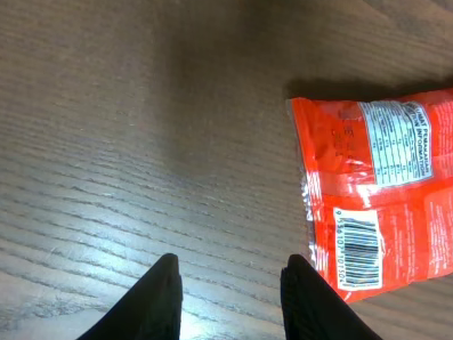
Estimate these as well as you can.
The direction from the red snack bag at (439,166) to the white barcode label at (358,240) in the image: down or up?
down
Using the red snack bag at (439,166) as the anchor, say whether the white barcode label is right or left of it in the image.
left
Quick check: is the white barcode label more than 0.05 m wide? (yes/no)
no
